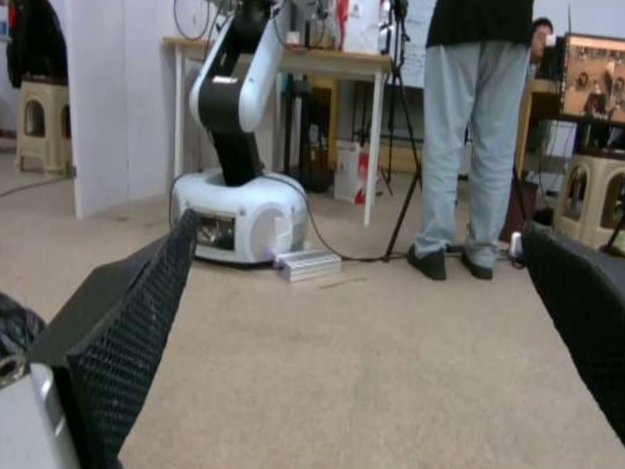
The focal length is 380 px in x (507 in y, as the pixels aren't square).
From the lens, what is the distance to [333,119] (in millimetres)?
3249

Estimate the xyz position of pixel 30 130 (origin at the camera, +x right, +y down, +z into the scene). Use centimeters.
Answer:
(-175.3, -48.7, 245.6)

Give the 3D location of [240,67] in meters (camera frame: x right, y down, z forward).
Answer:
(-0.283, -0.496, 1.529)

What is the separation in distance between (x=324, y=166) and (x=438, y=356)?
7.738 ft

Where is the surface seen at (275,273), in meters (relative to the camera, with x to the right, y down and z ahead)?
(-0.130, 0.105, 1.377)

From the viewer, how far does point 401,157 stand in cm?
343.3

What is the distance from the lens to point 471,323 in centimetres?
115.5

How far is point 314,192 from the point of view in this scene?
8.344ft

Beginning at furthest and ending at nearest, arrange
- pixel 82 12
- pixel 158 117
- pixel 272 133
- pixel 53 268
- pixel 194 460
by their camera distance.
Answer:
pixel 272 133 → pixel 158 117 → pixel 82 12 → pixel 53 268 → pixel 194 460

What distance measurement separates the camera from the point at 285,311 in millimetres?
1145

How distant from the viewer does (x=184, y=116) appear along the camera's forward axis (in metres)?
2.25

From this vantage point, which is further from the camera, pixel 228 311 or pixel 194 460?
pixel 228 311

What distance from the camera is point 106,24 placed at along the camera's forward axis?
171.3cm

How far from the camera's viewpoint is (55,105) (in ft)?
7.63

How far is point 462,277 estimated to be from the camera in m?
1.46

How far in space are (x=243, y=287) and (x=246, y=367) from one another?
390 mm

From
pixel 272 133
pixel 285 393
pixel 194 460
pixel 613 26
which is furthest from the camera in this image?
pixel 613 26

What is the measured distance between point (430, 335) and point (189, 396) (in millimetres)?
657

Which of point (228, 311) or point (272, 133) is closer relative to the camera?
point (228, 311)

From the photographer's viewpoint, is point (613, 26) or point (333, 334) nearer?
point (333, 334)

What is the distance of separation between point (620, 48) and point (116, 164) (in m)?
2.38

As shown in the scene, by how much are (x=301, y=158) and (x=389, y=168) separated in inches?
31.16

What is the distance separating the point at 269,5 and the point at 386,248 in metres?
0.88
